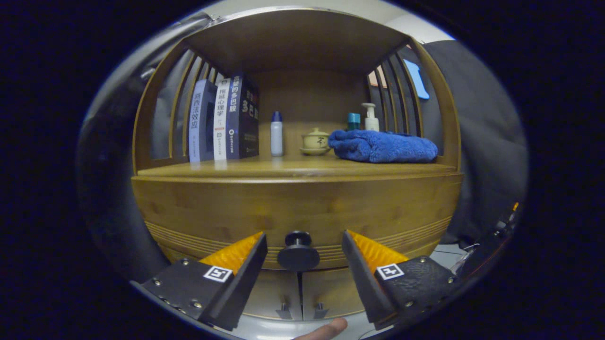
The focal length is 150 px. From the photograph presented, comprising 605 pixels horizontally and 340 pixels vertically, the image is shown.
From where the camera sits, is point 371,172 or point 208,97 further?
point 208,97

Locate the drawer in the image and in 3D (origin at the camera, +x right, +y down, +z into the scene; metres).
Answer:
(293, 212), at (-0.011, 0.040, 0.146)

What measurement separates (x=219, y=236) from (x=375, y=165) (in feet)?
0.70

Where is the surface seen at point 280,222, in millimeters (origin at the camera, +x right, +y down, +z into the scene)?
(-24, 52, 147)

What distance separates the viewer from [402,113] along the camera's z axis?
306mm

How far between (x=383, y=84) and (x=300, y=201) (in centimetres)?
53.9

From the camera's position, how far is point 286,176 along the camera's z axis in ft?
0.49

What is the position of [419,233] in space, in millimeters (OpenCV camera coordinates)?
(170, 98, 166)

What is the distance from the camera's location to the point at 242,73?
0.28 m

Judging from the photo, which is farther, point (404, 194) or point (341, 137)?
point (341, 137)

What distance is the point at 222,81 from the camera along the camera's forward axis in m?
0.28

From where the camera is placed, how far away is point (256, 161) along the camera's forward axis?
247 millimetres

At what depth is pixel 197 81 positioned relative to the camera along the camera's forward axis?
0.24 m

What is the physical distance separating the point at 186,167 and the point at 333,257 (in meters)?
0.25

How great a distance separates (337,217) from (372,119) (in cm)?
39.8

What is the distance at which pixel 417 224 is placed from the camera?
16.3 cm

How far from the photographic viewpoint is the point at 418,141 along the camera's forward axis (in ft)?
0.67

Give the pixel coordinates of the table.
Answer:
[293, 166]
